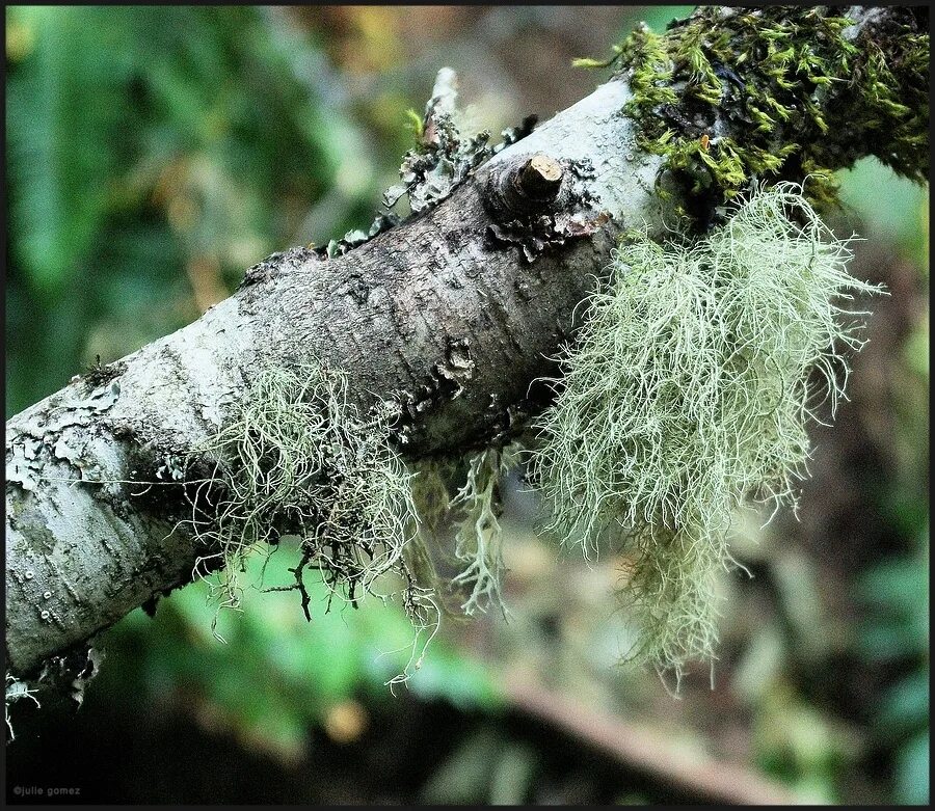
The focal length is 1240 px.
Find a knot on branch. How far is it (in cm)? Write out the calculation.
Position in the image: (539, 203)
Edges: (484, 207), (596, 198)
Span in pixels = √((596 - 484)² + (207 - 198)²) = 112 px
Real span ≈ 2.3 cm
Depth = focal length · real span / span in pixels = 1240 · 2.3 / 112 = 25.5 cm
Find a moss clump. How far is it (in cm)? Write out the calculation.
Position in the image: (697, 404)
Edges: (631, 653), (784, 184)
Span in pixels = √((784 - 631)² + (653 - 184)²) = 493 px
Real span ≈ 10.5 cm
Depth = focal length · real span / span in pixels = 1240 · 10.5 / 493 = 26.4 cm
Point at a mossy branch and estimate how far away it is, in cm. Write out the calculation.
Position in the image: (436, 325)
Edges: (6, 587), (923, 38)
Span in pixels = √((923 - 6)² + (587 - 38)²) = 1069 px
Real span ≈ 22.0 cm
Depth = focal length · real span / span in pixels = 1240 · 22.0 / 1069 = 25.5 cm
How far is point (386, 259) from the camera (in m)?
0.26
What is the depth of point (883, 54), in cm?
26.1
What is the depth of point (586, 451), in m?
0.26
